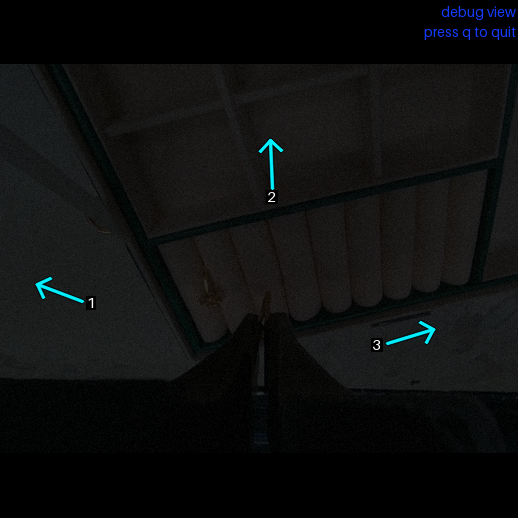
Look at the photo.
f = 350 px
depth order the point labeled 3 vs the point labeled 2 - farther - The point labeled 3.
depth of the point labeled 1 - 8.8 inches.
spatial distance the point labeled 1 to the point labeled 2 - 6.9 inches.
